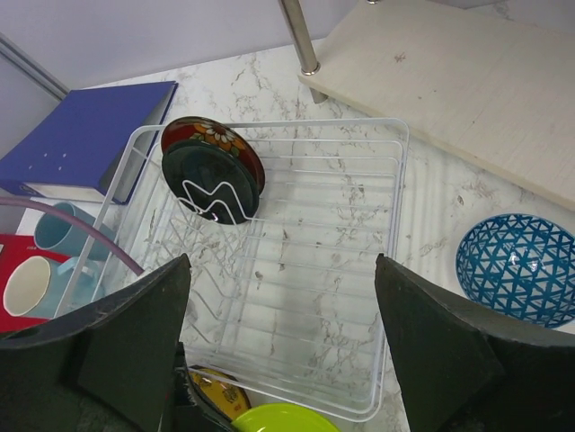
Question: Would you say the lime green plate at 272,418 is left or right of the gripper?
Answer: I'd say left.

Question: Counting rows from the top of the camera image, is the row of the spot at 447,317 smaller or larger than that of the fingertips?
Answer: The row number is larger for the spot at 447,317.

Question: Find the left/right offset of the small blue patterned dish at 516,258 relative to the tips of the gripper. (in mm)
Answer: 258 mm right, roughly.

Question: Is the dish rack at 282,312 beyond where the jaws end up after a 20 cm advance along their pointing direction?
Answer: No

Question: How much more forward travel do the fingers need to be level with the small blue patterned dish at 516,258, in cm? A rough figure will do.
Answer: The small blue patterned dish at 516,258: 13 cm.

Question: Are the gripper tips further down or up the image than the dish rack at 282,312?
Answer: The gripper tips are further up in the image.

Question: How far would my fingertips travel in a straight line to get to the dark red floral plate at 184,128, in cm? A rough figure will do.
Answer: It measures 36 cm.

